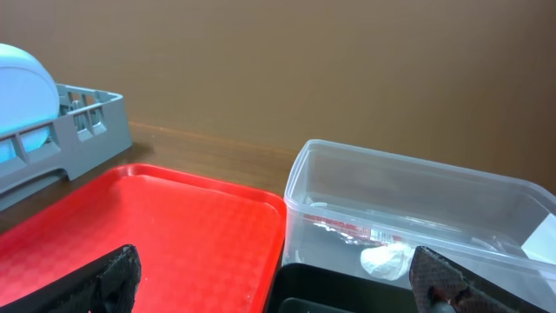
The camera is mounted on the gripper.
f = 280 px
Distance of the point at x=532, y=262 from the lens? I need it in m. The camera is 0.235m from the point at x=532, y=262.
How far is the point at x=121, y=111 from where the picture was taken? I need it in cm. The camera is 52.0cm from the point at x=121, y=111.
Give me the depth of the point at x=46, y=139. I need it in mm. The camera is 397mm from the point at x=46, y=139.
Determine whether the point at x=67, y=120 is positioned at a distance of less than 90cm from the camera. yes
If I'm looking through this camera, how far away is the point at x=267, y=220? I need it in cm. Somewhere near 40.2cm.
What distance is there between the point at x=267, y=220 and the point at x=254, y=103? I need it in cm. Approximately 29.5cm.
